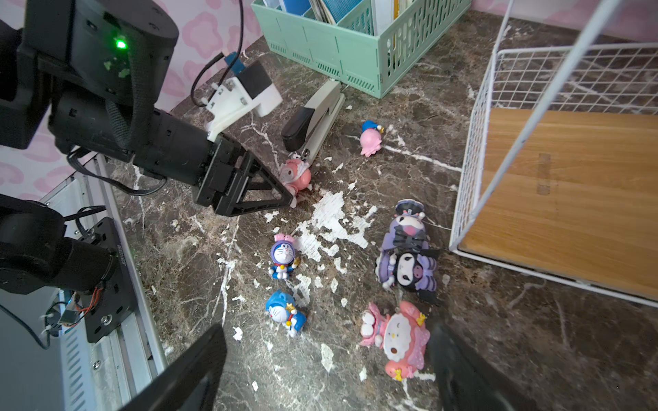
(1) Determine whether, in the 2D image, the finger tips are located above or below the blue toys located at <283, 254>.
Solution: In the 2D image, the finger tips are below the blue toys located at <283, 254>.
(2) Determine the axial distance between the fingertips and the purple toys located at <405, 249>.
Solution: 0.137 m.
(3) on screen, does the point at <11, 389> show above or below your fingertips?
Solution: The point at <11, 389> appears below the fingertips in the photo.
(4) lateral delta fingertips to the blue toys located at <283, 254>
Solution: From here, 0.054 m left.
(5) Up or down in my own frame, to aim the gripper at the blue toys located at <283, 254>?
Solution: You'd move down.
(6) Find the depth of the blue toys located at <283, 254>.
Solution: That's 0.275 m.
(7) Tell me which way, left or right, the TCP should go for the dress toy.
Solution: I'd say right.
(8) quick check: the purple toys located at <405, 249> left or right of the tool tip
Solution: Easy: right.
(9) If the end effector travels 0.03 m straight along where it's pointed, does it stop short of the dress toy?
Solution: yep
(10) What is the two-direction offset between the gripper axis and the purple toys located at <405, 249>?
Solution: Go 0.082 m right and 0.059 m down.
